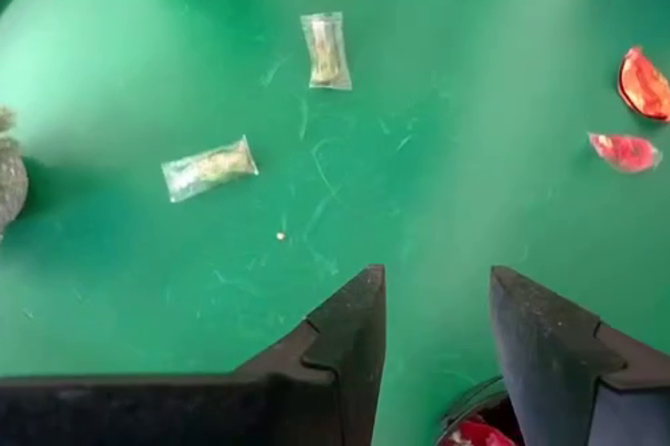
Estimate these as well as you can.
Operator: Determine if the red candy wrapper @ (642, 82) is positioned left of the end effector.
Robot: no
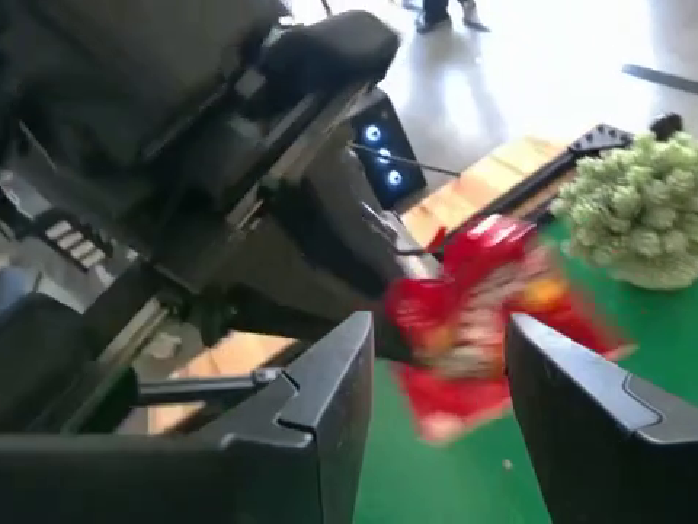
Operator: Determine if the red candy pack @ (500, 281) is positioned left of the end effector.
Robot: no
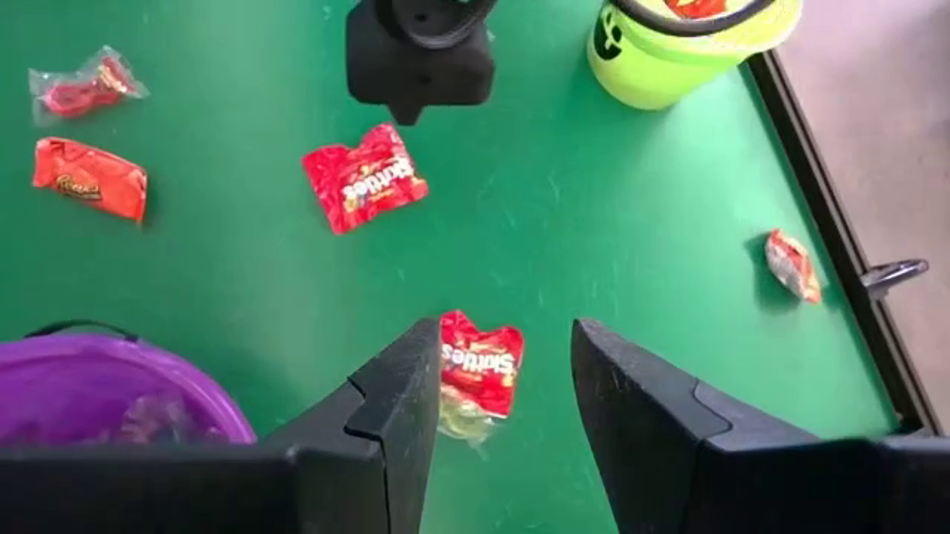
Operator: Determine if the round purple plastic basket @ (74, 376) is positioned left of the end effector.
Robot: yes
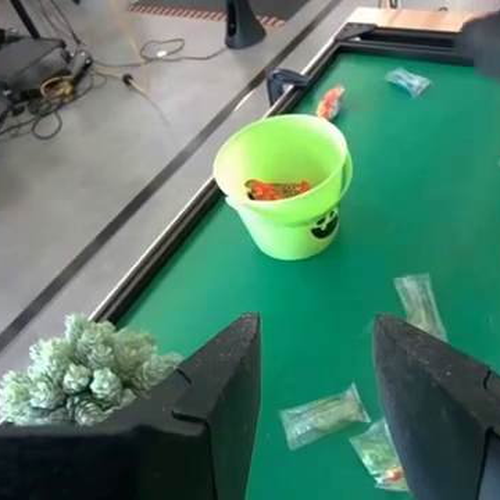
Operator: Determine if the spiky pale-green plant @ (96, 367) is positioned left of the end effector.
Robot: yes
